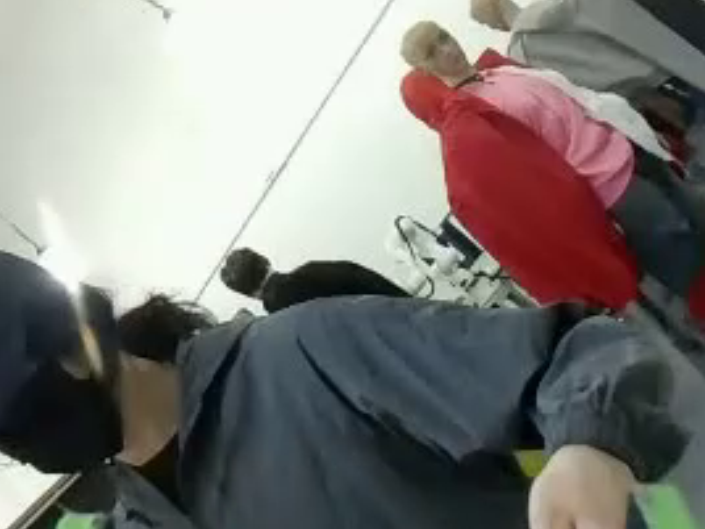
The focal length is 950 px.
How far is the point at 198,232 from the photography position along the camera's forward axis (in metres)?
5.299

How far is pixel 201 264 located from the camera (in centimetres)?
540.7

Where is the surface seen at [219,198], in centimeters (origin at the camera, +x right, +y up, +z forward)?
(-72.6, 35.9, 515.6)

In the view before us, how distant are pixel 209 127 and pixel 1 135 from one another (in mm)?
1379

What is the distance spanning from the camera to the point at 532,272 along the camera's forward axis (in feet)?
8.136

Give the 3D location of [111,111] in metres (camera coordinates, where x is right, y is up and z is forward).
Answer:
(-1.319, 0.835, 5.055)

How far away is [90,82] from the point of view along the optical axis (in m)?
4.987

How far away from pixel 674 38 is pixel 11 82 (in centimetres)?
365.6

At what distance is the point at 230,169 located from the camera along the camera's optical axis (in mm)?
5045

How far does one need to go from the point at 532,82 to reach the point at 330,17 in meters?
2.165

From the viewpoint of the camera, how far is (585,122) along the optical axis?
242.3 cm

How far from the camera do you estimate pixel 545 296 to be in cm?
250.7

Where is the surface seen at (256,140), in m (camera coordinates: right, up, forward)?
(-0.500, 0.644, 4.910)

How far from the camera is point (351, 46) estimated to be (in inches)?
177.18

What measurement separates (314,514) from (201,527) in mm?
117

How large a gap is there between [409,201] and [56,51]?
2088 mm

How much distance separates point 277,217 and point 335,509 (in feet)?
14.452

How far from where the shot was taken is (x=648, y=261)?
2405 millimetres
